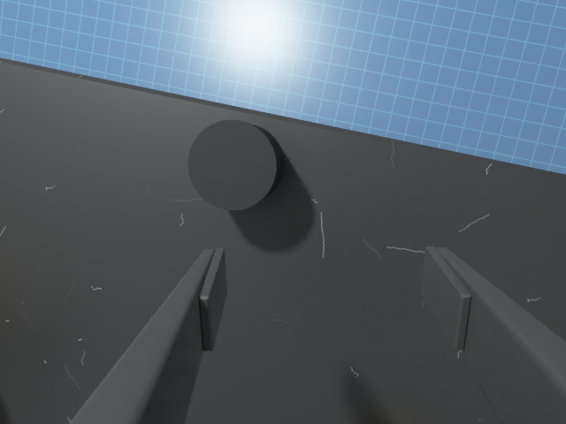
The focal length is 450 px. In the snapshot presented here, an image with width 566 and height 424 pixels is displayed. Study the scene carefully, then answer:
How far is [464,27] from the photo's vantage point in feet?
2.785

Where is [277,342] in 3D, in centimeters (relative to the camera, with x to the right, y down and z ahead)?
(-0.3, 5.8, 20.1)

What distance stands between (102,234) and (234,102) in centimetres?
75.2

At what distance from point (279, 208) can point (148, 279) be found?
6.9cm

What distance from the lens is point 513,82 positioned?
0.851 meters

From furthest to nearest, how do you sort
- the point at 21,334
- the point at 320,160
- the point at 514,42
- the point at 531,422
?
1. the point at 514,42
2. the point at 21,334
3. the point at 320,160
4. the point at 531,422

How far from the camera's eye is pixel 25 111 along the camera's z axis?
20.1cm

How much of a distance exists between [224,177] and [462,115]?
812mm

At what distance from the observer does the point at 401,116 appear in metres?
0.883

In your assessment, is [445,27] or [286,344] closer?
[286,344]

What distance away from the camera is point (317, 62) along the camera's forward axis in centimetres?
88.9

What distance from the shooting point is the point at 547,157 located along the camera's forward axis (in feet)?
2.827

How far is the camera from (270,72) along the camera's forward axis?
0.903 metres

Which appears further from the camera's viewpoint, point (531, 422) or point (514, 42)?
point (514, 42)

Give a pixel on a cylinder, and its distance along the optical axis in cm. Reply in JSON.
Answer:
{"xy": [235, 164], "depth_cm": 16.7}

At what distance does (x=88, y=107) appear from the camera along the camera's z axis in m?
0.197

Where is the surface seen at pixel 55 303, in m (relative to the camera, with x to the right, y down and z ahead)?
(-0.107, 0.043, 0.212)

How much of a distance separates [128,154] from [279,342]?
10.7cm
